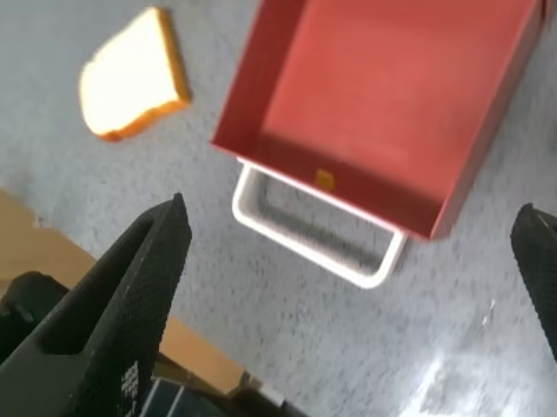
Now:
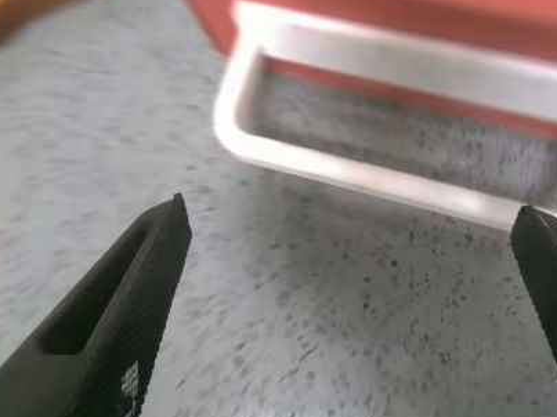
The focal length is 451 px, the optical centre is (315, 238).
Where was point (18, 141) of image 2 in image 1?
[213, 39]
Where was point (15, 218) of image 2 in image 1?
[211, 80]
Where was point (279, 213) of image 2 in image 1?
[336, 72]
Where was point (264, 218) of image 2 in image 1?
[328, 76]
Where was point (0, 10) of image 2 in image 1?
out of view
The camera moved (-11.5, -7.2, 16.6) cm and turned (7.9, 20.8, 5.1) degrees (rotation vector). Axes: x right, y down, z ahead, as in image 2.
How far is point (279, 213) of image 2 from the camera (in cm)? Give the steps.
Same point in image 1: (336, 72)
Lens distortion: small
Corrected for the turn = (336, 72) rotated by (-7.9, -20.8, -5.1) degrees = (157, 139)
Parallax in x = 157 − 279 = -122 px
Pixels from centre = 157 − 315 = -158 px
Depth = (focal length × move right − pixels from centre × move ahead) / parallax = (451 × (-11.5) − (-158) × 16.6) / (-122) = (-5186.5 − (-2622.8)) / (-122) = -2563.7 / (-122) = 21.0 cm
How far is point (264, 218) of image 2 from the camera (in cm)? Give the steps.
Same point in image 1: (328, 76)
Lens distortion: small
Corrected for the turn = (328, 76) rotated by (-7.9, -20.8, -5.1) degrees = (149, 143)
Parallax in x = 149 − 264 = -115 px
Pixels from centre = 149 − 315 = -166 px
Depth = (focal length × move right − pixels from centre × move ahead) / parallax = (451 × (-11.5) − (-166) × 16.6) / (-115) = (-5186.5 − (-2755.6)) / (-115) = -2430.9 / (-115) = 21.1 cm
